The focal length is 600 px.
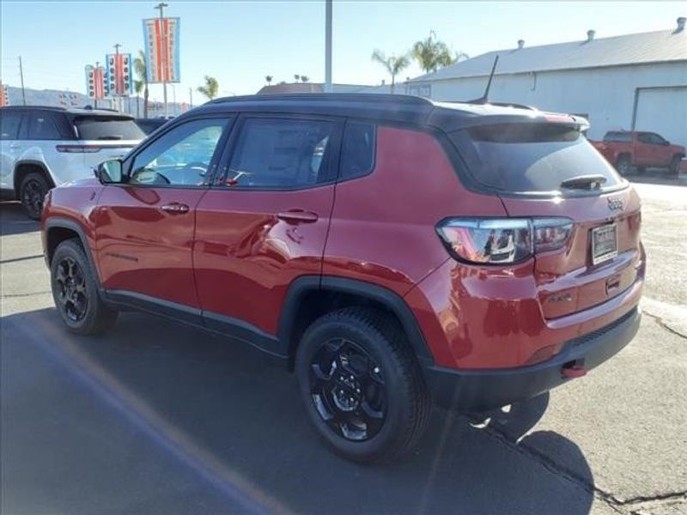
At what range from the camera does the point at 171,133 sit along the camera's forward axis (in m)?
4.10

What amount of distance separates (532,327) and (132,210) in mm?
2819

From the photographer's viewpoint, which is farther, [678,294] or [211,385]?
[678,294]

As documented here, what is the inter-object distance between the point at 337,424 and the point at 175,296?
1.47 meters

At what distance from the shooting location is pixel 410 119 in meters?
2.91

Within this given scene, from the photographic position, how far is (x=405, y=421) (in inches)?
112

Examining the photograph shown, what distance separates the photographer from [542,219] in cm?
261

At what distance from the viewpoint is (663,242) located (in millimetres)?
8867

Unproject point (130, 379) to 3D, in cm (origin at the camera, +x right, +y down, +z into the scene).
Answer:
(-145, 83, 405)

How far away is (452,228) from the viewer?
2.59m

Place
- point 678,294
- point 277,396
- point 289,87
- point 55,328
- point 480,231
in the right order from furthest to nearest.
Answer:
point 289,87
point 678,294
point 55,328
point 277,396
point 480,231

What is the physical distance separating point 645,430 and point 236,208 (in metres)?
2.65

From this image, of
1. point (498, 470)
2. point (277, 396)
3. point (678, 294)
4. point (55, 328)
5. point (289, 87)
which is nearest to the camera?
point (498, 470)

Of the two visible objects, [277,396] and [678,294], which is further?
[678,294]

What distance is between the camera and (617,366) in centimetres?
424

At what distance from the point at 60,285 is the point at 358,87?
126ft

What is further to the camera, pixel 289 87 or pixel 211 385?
pixel 289 87

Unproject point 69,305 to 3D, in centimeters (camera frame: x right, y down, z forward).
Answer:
(-226, 40, 492)

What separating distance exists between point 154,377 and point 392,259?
2204 mm

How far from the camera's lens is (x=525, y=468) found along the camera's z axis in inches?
120

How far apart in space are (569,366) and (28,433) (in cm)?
293

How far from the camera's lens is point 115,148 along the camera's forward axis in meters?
9.73

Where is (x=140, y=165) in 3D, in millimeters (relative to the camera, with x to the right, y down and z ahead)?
(-1443, -656, 4230)
